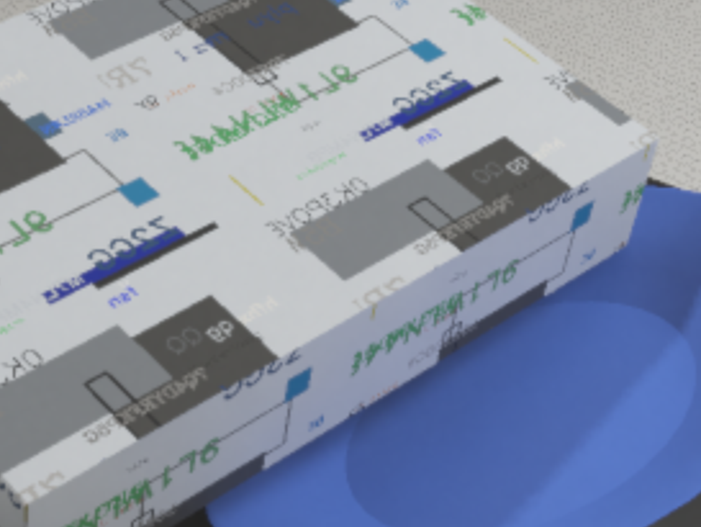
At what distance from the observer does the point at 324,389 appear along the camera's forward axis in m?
0.666

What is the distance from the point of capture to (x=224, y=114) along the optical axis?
71.4 centimetres

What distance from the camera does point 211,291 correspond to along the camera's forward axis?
648 mm

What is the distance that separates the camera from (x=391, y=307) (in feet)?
2.180

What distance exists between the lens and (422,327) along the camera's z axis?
69.1 cm

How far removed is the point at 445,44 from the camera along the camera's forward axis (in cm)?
76.0

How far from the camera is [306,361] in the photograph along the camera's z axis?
64.5 cm
